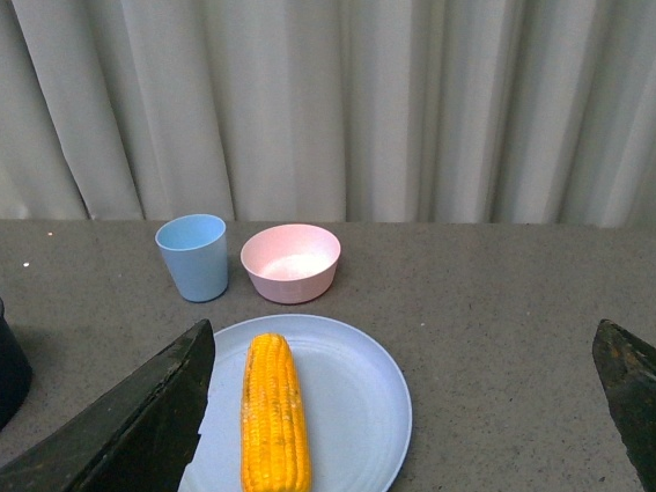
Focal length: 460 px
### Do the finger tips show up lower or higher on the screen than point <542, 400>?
higher

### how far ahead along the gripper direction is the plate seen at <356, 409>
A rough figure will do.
19 cm

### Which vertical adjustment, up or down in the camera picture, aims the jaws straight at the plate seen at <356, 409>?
down

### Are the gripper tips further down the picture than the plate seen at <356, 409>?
no

